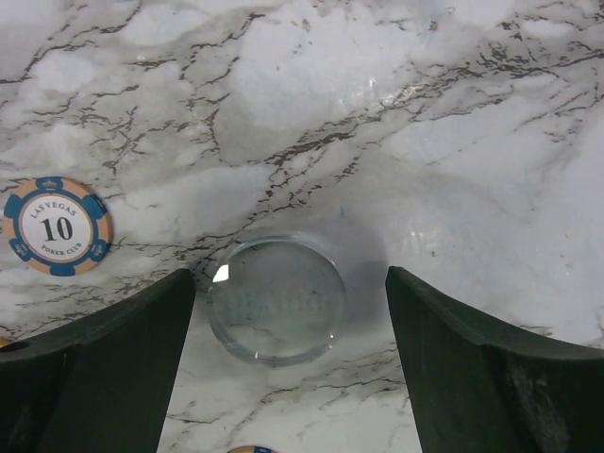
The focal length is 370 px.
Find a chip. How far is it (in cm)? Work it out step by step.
Location: (58, 224)
Edges: (58, 176), (58, 276)
Size in the image = 276 - 176 = 100 px
True size: about 4.0 cm
Distance from the camera = focal length * true size / size in the image = 370 * 4.0 / 100 = 14.8 cm
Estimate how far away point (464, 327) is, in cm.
8.5
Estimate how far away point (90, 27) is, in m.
0.129
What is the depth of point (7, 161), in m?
0.139
